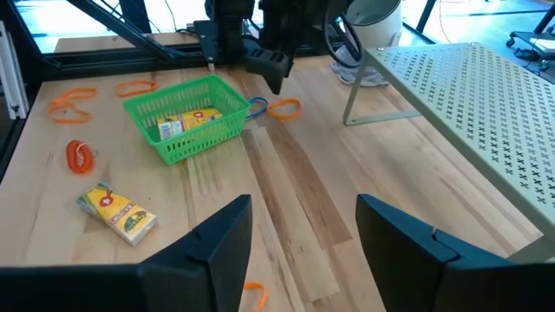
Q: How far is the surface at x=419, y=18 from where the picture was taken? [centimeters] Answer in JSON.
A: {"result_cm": 313.6}
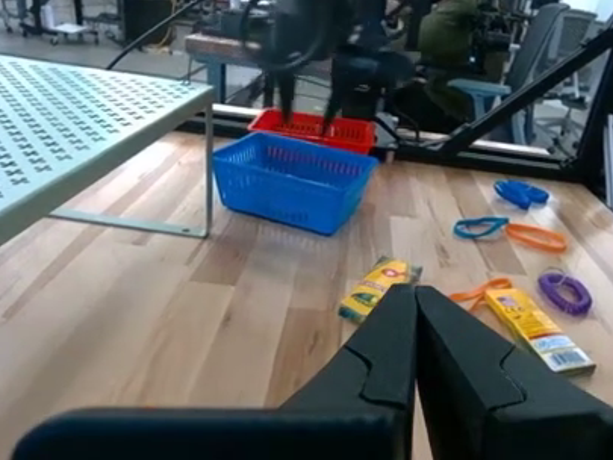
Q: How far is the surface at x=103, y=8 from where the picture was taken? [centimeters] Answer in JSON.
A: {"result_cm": 407.1}
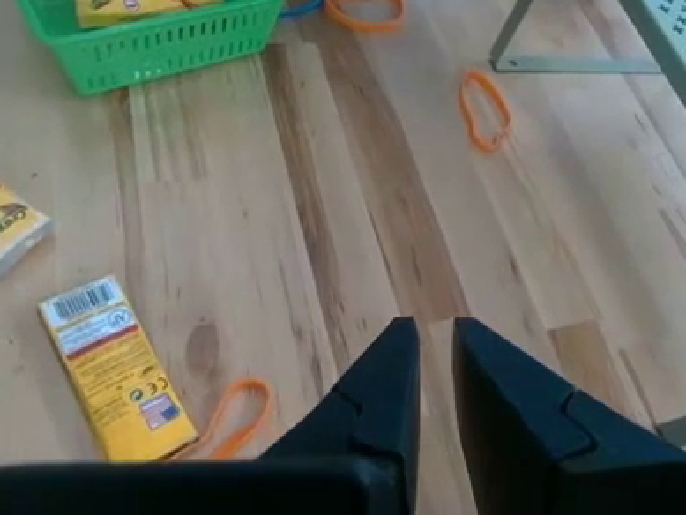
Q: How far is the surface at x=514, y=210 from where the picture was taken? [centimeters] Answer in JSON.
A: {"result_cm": 38.5}
